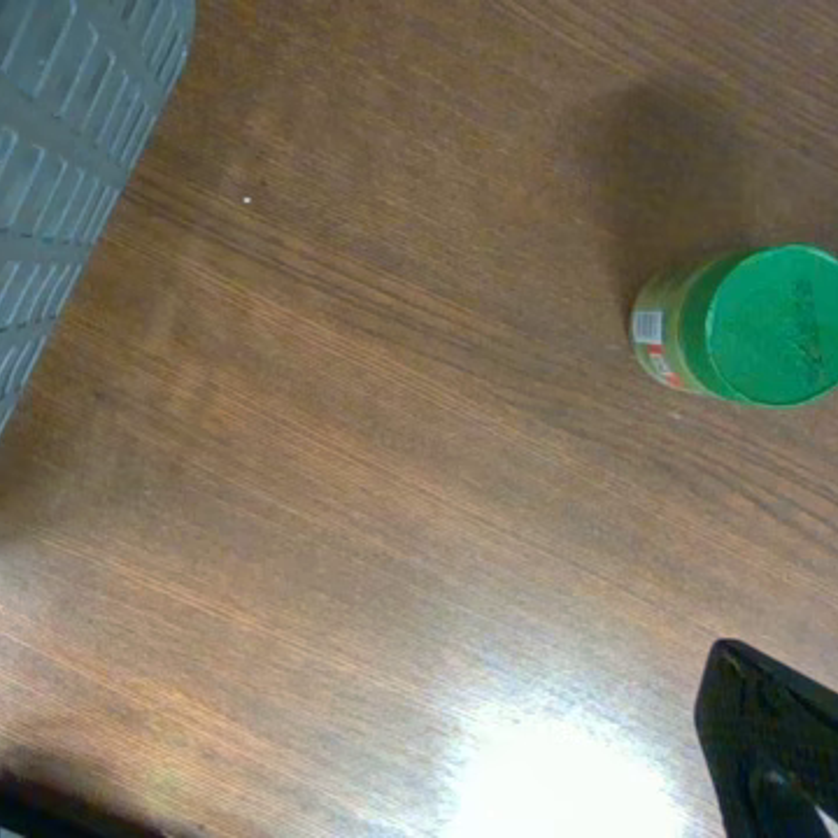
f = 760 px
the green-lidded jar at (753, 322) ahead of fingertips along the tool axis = 220 millimetres
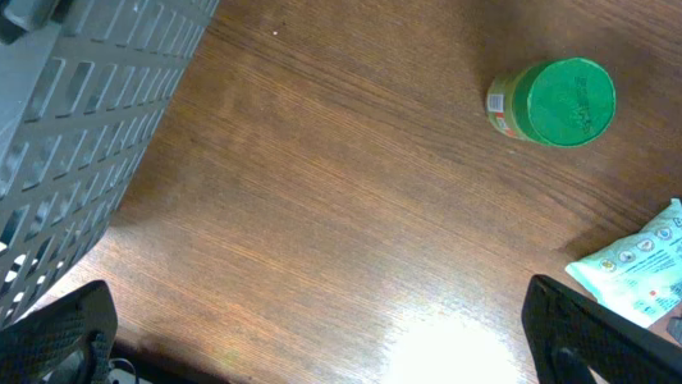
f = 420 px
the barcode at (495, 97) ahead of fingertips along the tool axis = 275 millimetres
